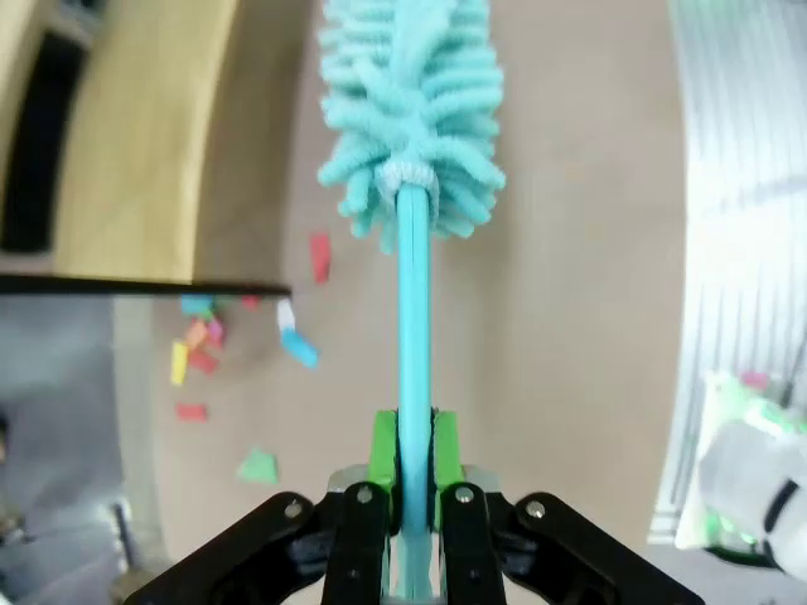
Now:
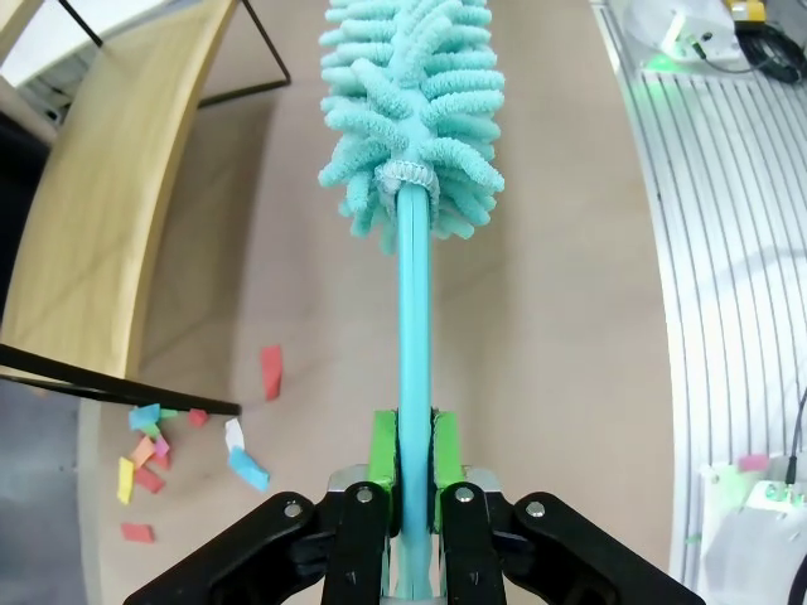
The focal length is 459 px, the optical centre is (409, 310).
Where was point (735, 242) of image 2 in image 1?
[765, 167]
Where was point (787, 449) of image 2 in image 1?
[787, 373]
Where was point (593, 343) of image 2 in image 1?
[619, 250]
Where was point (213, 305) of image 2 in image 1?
[262, 194]
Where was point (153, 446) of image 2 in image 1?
[206, 330]
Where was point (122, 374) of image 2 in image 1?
[189, 278]
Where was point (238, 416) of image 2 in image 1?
[290, 296]
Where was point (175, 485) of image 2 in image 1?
[229, 365]
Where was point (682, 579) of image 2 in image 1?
[678, 475]
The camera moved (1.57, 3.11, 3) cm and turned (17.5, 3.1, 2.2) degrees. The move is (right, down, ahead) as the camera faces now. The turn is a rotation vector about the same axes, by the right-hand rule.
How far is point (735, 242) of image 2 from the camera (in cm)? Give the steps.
Match in image 1: (765, 167)
Lens distortion: too large to triangulate
Depth by eye ≈ 50.3 cm
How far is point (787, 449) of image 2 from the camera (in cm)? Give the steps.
Match in image 1: (787, 373)
Lens distortion: too large to triangulate
Depth by eye ≈ 41.7 cm
